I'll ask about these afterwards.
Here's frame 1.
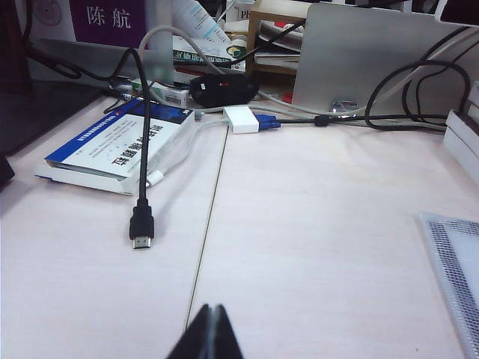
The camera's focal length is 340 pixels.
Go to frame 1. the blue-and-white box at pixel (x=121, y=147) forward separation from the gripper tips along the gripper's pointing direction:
28.1 centimetres
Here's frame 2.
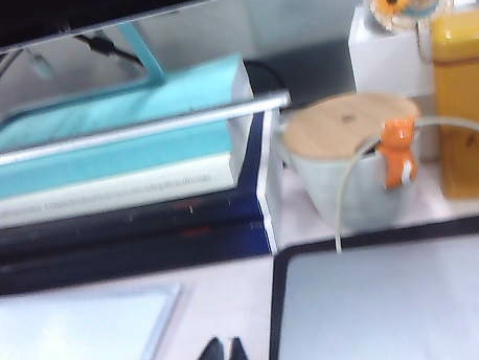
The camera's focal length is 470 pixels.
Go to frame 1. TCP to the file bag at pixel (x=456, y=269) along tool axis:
16.2 centimetres
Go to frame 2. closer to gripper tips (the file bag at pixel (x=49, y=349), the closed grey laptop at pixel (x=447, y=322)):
The closed grey laptop
